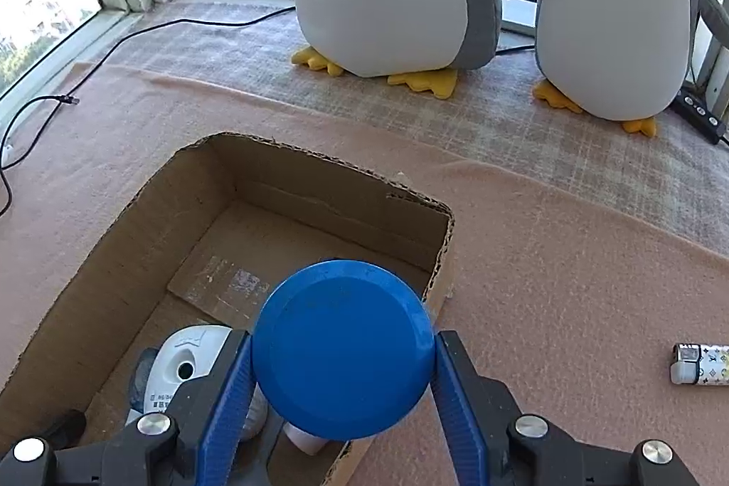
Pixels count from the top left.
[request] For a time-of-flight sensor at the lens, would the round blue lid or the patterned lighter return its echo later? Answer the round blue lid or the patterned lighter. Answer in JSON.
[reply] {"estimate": "the patterned lighter"}
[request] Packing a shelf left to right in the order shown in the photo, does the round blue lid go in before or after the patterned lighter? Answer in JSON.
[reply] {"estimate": "before"}
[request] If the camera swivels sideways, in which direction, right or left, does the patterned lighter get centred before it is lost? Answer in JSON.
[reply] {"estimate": "right"}
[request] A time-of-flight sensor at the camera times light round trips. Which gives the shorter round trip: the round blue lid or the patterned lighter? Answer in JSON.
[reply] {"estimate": "the round blue lid"}
